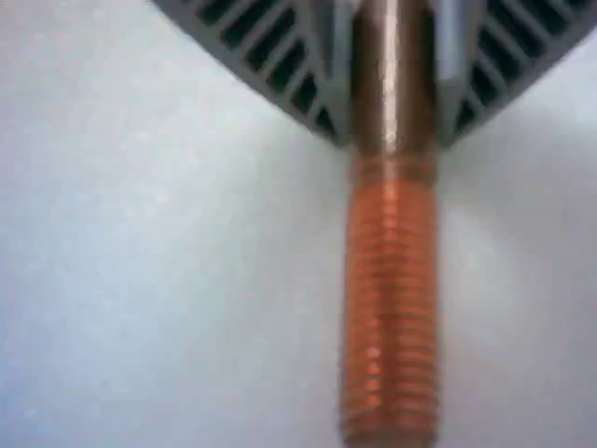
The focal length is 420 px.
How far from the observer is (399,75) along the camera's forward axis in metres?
0.09

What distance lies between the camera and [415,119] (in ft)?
0.29

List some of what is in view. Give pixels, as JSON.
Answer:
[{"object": "bolt", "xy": [389, 309]}]

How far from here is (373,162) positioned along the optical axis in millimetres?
91

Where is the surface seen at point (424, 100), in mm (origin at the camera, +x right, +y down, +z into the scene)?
(29, -25, 90)

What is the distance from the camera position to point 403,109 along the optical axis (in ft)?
0.29

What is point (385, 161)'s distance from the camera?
0.296ft

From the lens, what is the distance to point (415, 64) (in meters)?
0.09

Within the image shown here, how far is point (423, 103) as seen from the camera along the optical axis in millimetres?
90

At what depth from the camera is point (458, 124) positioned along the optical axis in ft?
0.29
